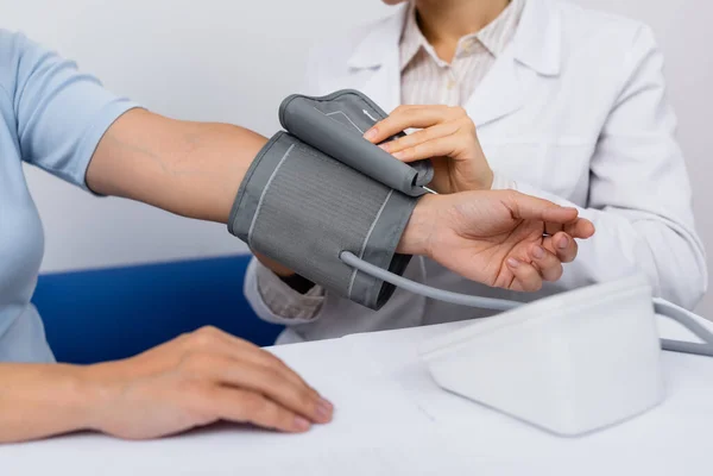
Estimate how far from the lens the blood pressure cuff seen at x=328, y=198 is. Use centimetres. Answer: 103 cm.
